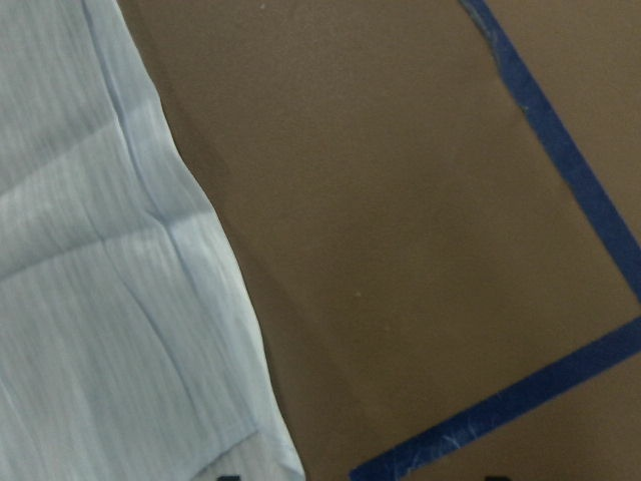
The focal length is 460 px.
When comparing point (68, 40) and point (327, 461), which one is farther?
point (68, 40)

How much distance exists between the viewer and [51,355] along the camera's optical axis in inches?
6.64

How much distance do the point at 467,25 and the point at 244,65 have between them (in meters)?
0.084

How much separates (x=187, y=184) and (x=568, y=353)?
0.144 metres

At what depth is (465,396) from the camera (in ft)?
0.513

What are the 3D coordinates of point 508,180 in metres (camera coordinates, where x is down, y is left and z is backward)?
(-0.020, -0.066, -0.163)

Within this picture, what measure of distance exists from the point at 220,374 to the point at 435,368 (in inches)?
2.92

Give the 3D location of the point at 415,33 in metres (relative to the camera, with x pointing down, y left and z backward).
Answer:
(-0.076, -0.035, -0.172)

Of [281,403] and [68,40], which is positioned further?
[68,40]

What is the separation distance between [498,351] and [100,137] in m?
0.163

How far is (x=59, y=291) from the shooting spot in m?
0.170

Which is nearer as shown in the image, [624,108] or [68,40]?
[624,108]

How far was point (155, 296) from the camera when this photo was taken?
0.544 ft

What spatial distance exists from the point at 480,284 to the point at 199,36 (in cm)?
14.0

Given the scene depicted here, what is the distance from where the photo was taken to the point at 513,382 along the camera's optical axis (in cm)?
15.5

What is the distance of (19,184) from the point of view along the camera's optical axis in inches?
6.95

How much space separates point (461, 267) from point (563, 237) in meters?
0.036

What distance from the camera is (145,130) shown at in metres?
0.172

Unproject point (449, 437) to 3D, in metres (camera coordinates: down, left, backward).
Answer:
(0.067, -0.043, -0.155)

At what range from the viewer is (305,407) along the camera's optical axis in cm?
16.1

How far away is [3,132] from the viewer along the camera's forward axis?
0.180m
